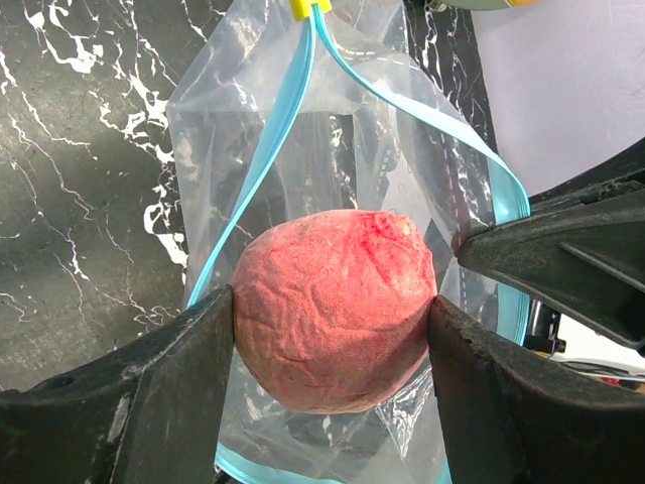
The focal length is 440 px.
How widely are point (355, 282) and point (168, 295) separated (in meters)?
0.232

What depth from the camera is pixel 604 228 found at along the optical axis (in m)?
0.152

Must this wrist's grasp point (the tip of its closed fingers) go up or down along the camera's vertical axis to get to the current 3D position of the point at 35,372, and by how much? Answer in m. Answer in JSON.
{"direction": "down", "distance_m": 0.059}

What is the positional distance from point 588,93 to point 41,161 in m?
0.650

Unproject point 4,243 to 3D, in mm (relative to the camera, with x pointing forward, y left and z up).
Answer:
(255, 183, -1)

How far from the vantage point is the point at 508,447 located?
0.073 m

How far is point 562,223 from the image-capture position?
151 millimetres

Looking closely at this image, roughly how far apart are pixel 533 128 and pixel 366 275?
0.645 meters

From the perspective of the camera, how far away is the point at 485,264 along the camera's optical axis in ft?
0.533

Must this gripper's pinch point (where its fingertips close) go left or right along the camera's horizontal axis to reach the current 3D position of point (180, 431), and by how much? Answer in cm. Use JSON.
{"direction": "left", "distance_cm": 3.4}

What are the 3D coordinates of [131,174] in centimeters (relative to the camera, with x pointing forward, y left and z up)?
(30.3, 13.1, 4.6)

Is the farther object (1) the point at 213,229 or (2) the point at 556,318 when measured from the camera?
(2) the point at 556,318

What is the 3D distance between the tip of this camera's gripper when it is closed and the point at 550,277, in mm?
86

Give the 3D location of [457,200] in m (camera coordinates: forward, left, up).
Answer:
(0.165, -0.051, 0.016)

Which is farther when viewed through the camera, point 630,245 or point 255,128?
point 255,128

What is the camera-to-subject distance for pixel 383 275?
12.8cm

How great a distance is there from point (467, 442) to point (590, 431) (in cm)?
5.3

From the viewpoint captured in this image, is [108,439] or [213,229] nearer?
[108,439]

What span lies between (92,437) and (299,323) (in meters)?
0.069

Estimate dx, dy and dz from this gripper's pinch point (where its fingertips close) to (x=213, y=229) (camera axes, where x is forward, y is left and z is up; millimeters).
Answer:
(196, 88, 30)

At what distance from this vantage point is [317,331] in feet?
0.410

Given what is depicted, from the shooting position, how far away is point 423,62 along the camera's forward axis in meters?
0.531

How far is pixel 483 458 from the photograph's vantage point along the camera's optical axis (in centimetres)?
8.7

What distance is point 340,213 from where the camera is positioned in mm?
143

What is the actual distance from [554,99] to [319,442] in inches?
22.29

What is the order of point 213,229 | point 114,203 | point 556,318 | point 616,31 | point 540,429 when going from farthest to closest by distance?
point 616,31, point 556,318, point 213,229, point 114,203, point 540,429

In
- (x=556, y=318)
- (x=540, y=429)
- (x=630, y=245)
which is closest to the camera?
(x=540, y=429)
